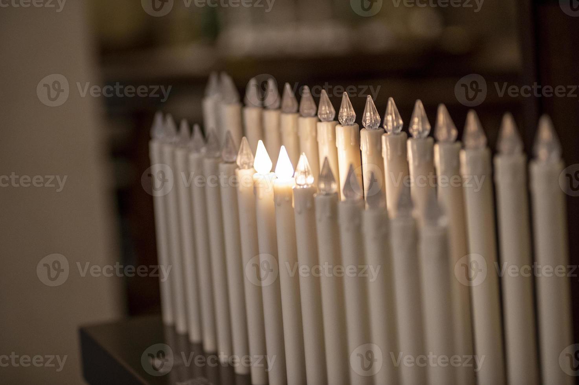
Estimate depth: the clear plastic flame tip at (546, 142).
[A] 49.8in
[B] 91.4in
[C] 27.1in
C
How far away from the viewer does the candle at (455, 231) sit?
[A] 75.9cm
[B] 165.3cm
A
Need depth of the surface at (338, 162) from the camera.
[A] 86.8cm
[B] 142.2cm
A
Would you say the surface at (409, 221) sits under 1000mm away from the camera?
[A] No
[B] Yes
B
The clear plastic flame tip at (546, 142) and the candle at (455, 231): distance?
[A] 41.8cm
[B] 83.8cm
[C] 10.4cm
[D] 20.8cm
C
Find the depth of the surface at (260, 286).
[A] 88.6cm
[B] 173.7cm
A
